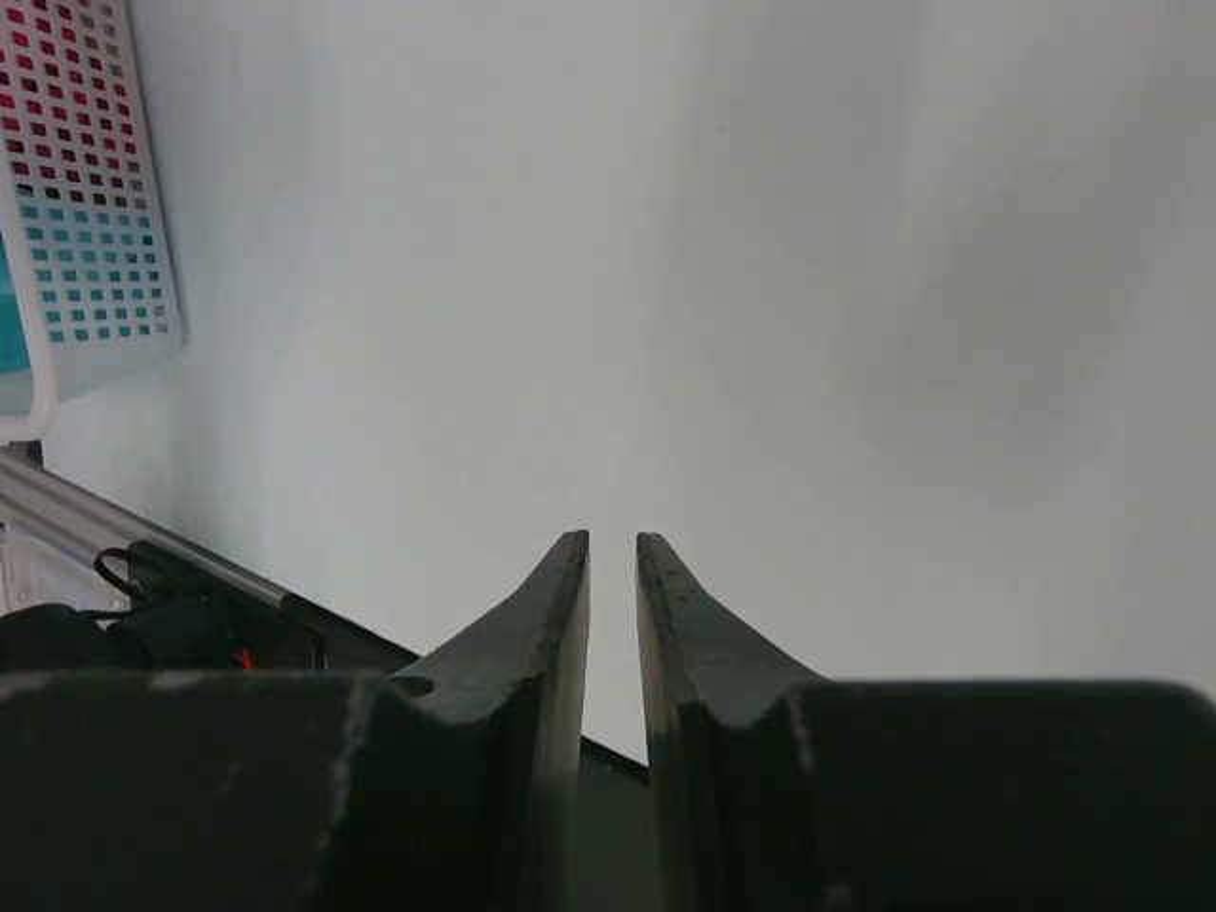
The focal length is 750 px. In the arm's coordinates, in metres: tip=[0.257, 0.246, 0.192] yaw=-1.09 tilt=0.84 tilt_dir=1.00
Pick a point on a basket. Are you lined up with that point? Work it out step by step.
Basket: at (82, 227)
Going straight down, the gripper lands at: (825, 431)
Error right in the image ~ -0.387 m
Error up in the image ~ 0.098 m
Image right, in the arm's axes = (cos(yaw), sin(yaw)) = (cos(-1.09), sin(-1.09)) = (0.462, -0.887)
Image up, in the arm's axes = (-sin(yaw), cos(yaw)) = (0.887, 0.462)
Move = error right * image right + error up * image up = -0.387 * (0.462, -0.887) + 0.098 * (0.887, 0.462) = (-0.092, 0.389) m
Target = tip + move = (0.257, 0.246) + (-0.092, 0.389) = (0.165, 0.635) m
Distance to move = sqrt((-0.092)**2 + 0.389**2) = 0.400 m
Lined up (within 0.02 m)? 0.400 >= 0.02, so no
